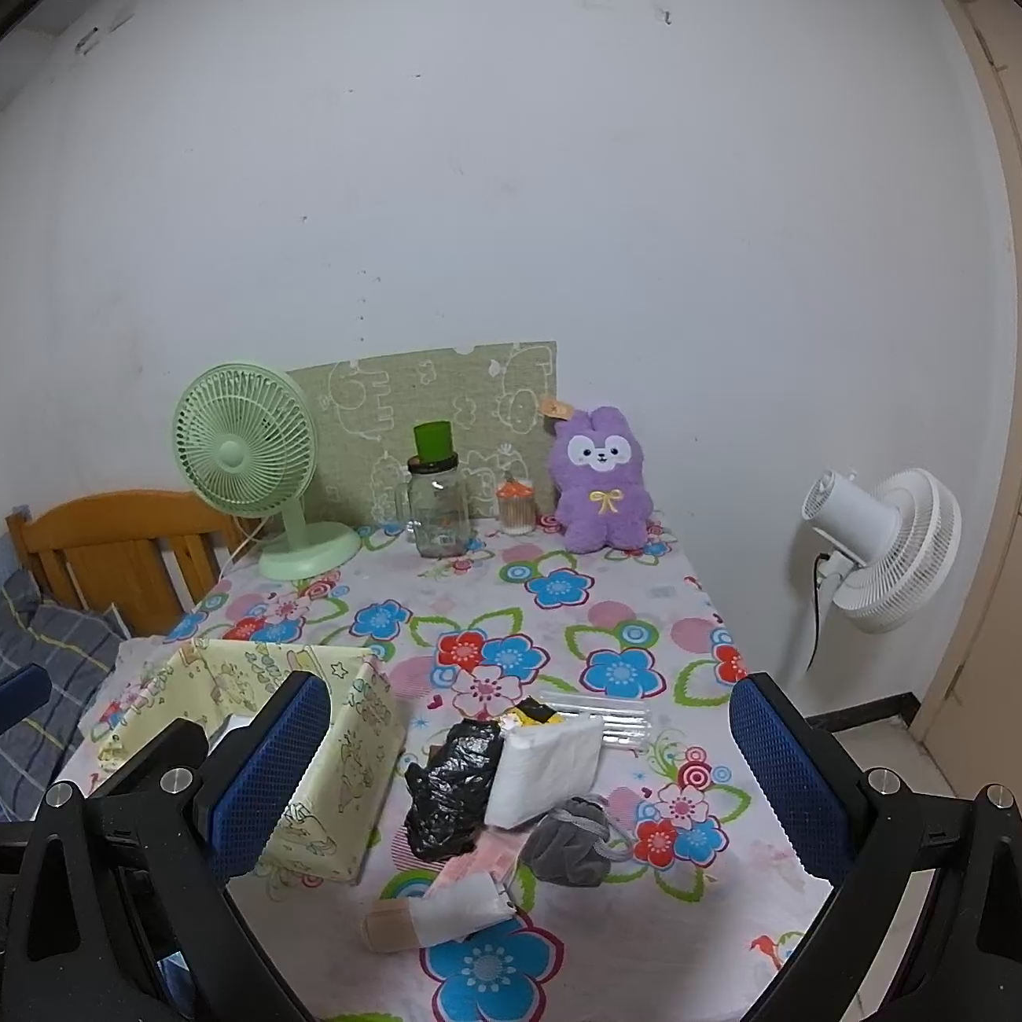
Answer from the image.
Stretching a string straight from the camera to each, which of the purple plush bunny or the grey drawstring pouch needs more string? The purple plush bunny
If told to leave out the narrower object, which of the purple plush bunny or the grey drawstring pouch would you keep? The purple plush bunny
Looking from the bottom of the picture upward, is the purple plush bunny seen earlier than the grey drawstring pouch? No
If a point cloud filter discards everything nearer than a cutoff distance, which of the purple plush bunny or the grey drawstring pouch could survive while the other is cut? The purple plush bunny
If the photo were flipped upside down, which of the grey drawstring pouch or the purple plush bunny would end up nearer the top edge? The grey drawstring pouch
